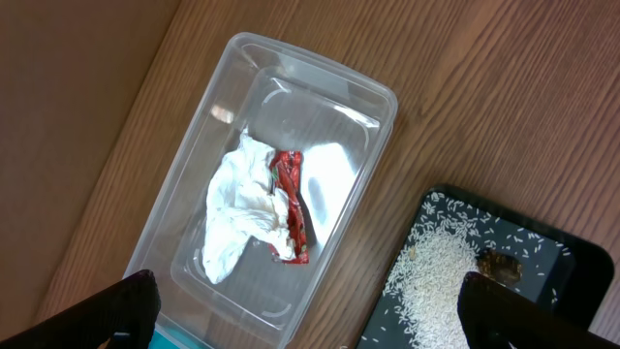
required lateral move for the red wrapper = left
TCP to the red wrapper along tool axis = 28.5 cm
